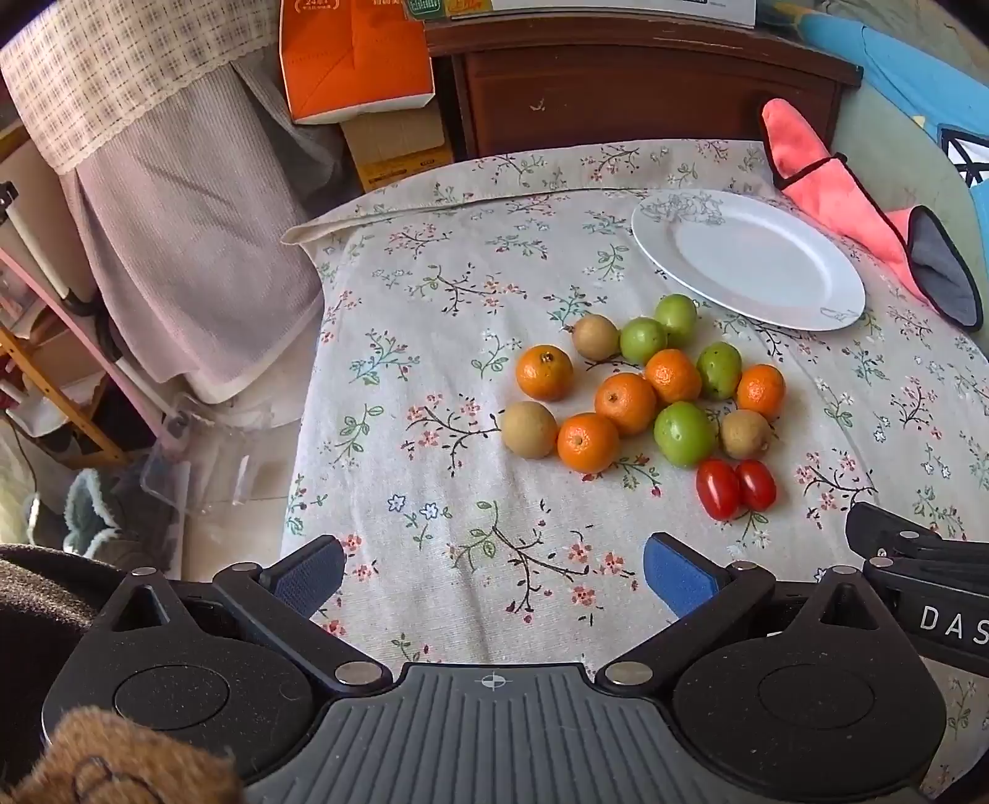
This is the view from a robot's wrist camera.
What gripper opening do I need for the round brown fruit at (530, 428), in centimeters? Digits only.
2.8
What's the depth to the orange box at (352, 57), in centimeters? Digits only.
36.6
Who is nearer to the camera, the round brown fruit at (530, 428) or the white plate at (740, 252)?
round brown fruit
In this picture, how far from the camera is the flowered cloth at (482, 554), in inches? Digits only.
8.2
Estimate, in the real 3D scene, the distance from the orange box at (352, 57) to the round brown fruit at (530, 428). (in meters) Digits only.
0.465
